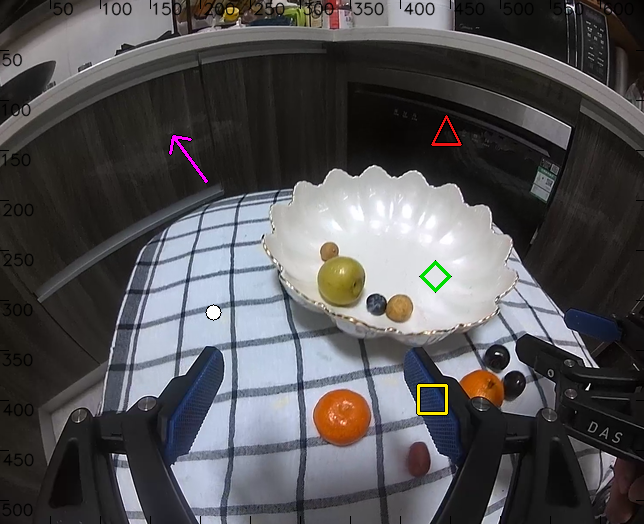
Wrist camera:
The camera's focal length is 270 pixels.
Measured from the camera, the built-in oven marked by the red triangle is 0.507 m away.
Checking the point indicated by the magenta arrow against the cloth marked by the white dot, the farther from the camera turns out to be the point indicated by the magenta arrow.
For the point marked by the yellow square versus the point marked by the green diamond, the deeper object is the point marked by the green diamond.
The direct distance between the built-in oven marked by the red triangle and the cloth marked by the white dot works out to 0.588 m.
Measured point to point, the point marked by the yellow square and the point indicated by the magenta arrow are 0.624 m apart.
